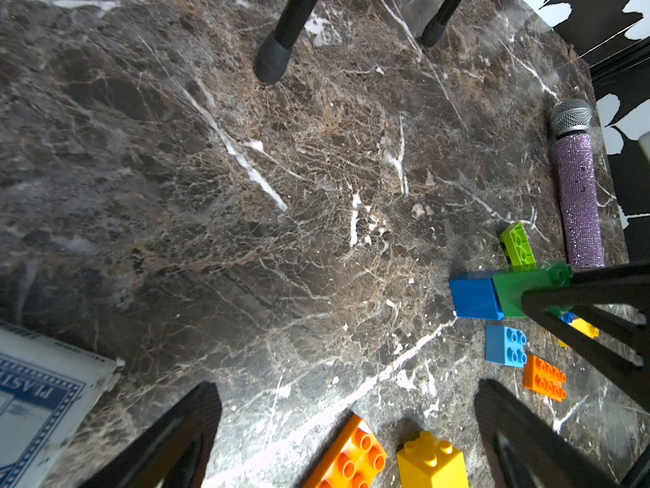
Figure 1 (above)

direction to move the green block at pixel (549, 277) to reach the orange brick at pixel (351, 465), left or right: left
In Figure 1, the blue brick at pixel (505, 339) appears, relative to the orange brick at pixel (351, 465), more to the right.
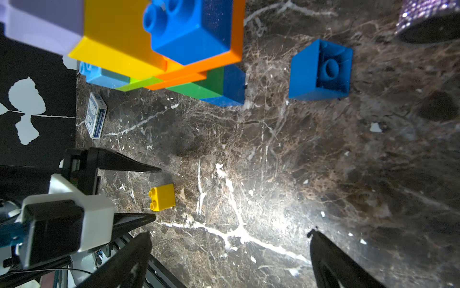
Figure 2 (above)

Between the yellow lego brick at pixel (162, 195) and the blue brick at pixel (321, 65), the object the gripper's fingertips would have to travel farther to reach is the yellow lego brick.
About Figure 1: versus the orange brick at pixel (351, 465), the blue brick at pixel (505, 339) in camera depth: farther
